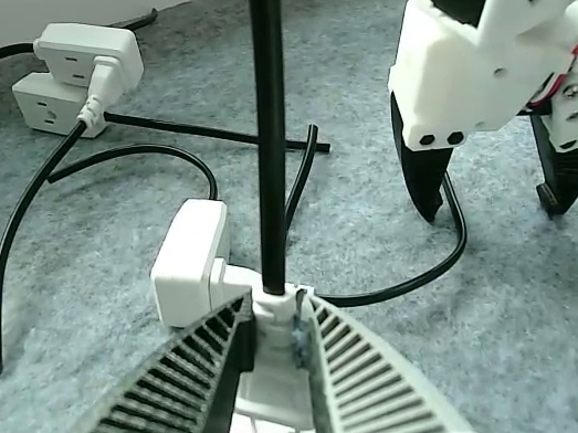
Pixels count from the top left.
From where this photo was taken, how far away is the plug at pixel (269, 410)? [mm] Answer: 126 mm
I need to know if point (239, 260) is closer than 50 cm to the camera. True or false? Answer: True
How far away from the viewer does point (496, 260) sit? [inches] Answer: 8.3 in
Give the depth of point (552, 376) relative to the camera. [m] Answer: 0.172 m
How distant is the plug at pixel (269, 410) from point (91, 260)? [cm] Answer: 13.2 cm
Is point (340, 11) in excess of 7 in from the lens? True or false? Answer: True
